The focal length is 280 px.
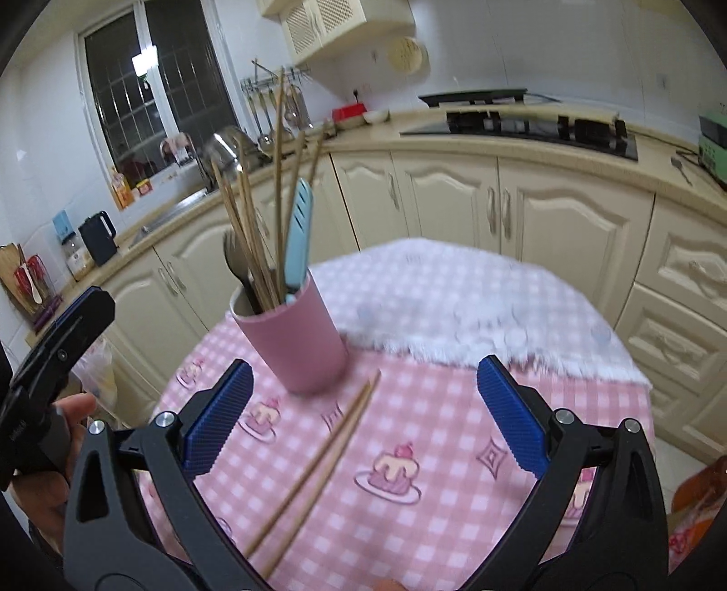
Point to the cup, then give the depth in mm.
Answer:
(296, 343), 234 mm

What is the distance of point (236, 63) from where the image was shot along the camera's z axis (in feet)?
3.832

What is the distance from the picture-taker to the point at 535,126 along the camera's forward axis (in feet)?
2.018

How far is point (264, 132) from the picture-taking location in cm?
146.3

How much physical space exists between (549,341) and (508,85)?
3.821ft

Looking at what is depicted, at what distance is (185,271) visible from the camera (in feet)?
3.189

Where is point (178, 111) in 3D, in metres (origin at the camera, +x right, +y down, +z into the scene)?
(-1.110, -0.998, 1.155)

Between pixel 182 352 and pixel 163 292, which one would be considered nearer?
pixel 163 292

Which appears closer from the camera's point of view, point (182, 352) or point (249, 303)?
point (249, 303)

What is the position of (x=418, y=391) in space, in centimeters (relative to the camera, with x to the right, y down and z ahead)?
(4.8, 10.3, 24.2)

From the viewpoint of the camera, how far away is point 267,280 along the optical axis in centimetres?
26.1

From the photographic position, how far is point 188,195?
132.6cm

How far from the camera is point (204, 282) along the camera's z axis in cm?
103.8

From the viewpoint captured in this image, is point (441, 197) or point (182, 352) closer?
point (441, 197)

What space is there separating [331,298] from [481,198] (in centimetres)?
55.5

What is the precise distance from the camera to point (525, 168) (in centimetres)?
55.3

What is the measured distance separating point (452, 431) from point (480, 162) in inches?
26.19

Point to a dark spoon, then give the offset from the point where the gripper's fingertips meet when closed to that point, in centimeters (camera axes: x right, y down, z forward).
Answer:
(236, 264), offset (-12.8, -5.2, 12.6)

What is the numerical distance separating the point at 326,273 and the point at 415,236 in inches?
26.65

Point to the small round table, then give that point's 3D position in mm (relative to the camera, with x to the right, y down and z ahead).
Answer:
(477, 296), at (131, 19, 313)
